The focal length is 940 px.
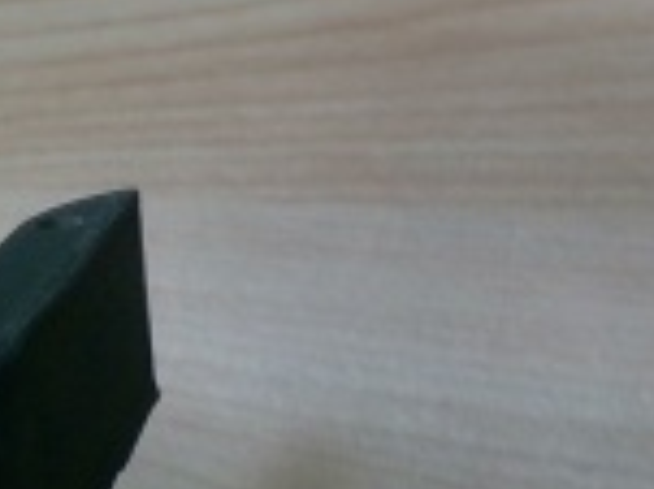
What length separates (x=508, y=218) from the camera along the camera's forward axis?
5.00 inches

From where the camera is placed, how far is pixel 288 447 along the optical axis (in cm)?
12.1

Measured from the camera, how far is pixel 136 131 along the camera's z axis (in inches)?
6.00

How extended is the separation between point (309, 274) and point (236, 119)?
0.103 feet

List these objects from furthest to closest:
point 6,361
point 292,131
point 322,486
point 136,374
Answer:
point 292,131
point 322,486
point 136,374
point 6,361

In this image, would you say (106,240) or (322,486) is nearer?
(106,240)

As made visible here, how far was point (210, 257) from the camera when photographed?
13.7 cm

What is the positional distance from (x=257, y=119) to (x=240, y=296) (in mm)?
30

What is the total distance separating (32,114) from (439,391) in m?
0.086

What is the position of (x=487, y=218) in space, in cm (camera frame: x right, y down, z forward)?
(2.2, -0.4, 12.8)

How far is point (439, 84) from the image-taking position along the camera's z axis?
0.140m

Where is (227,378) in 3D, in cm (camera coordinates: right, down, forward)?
(-1.3, 1.8, 12.7)

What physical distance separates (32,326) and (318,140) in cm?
7.6

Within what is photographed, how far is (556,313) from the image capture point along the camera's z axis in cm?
11.9

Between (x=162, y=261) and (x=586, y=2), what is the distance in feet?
0.245

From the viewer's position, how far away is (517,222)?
4.96 inches

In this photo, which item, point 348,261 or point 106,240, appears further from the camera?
point 348,261

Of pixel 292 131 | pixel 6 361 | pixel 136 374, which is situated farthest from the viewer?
pixel 292 131

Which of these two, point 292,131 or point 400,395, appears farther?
point 292,131

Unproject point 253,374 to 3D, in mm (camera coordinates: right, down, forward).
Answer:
(-9, 17, 127)

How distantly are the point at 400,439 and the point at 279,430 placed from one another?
0.052ft

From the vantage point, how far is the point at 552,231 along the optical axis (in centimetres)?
12.4

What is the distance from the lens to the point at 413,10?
0.488 ft
